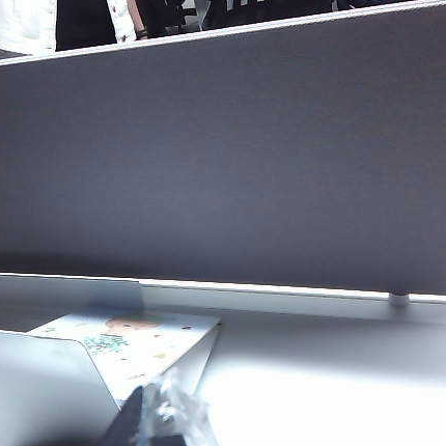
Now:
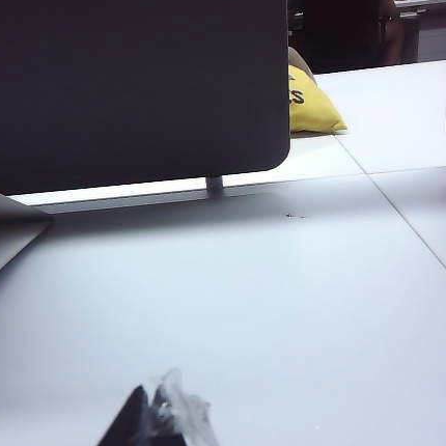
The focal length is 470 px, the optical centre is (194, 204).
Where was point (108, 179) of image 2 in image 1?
[278, 282]
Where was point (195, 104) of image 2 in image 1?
[388, 227]
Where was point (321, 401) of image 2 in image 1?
out of view
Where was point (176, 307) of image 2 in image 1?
out of view
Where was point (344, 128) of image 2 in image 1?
out of view
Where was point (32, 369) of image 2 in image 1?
out of view
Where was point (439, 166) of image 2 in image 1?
out of view
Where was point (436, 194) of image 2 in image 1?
out of view
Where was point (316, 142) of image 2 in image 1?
out of view
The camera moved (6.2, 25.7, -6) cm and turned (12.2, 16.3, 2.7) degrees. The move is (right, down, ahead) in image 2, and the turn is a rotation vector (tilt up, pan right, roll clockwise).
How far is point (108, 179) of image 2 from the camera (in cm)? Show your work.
Same point in image 1: (278, 282)
Lens distortion: small
With the camera's turn undone = (278, 282) rotated by (-12.2, -16.3, -2.7) degrees = (150, 388)
Disparity in y = 388 - 179 = 209 px
Pixels from centre = 388 - 204 = 184 px
Depth = (focal length · move down - pixels from centre · move ahead) / disparity = (470 · 25.7 - 184 · (-6)) / 209 = (12079 - (-1104)) / 209 = 13183 / 209 = 63.1 cm
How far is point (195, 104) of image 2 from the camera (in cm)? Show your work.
Same point in image 1: (388, 227)
Lens distortion: small
With the camera's turn undone = (388, 227) rotated by (-12.2, -16.3, -2.7) degrees = (251, 319)
Disparity in y = 319 - 104 = 215 px
Pixels from centre = 319 - 204 = 115 px
Depth = (focal length · move down - pixels from centre · move ahead) / disparity = (470 · 25.7 - 115 · (-6)) / 215 = (12079 - (-690)) / 215 = 12769 / 215 = 59.4 cm
